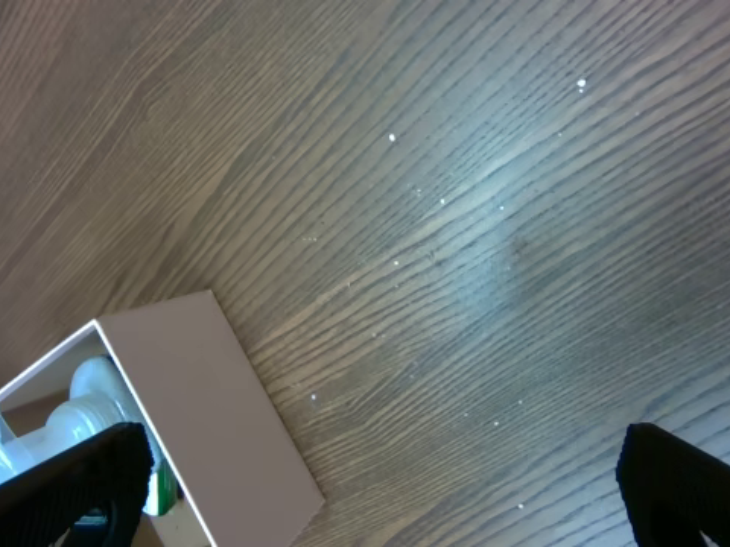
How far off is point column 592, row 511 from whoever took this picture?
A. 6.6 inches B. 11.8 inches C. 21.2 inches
B
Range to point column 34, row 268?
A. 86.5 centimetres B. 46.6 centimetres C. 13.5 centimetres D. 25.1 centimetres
B
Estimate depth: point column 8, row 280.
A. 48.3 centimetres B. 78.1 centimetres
A
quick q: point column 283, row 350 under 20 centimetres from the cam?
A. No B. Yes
A
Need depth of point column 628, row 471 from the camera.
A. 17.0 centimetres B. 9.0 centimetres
B
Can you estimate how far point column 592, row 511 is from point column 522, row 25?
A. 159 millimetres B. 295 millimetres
B
